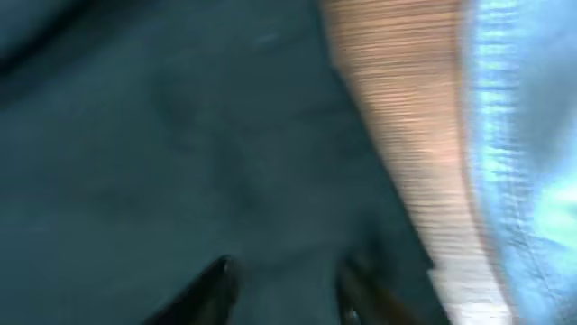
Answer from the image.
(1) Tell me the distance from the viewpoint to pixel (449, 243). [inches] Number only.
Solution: 6.3
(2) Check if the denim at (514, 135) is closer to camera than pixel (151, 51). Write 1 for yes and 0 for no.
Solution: 1
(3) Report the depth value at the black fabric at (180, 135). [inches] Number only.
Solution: 6.9
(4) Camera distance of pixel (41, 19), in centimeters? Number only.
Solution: 18.2
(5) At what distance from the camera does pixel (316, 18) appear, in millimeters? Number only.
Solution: 165
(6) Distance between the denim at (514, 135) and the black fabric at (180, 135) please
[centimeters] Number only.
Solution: 18.2
